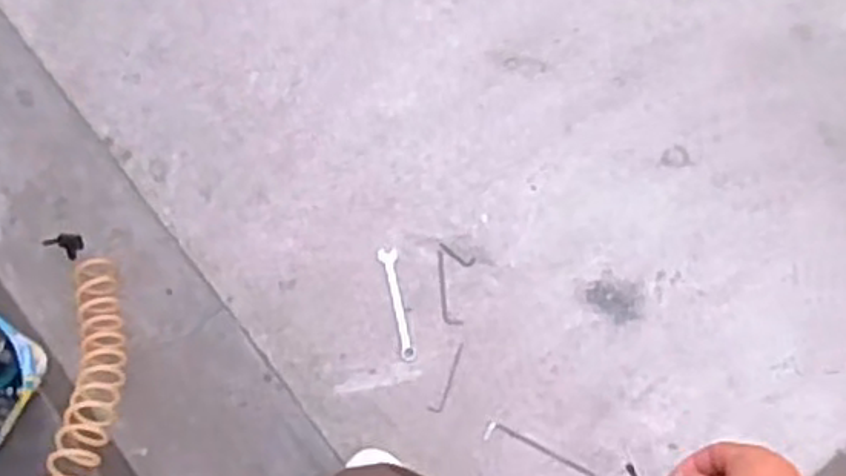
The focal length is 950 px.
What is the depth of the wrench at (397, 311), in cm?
157.2
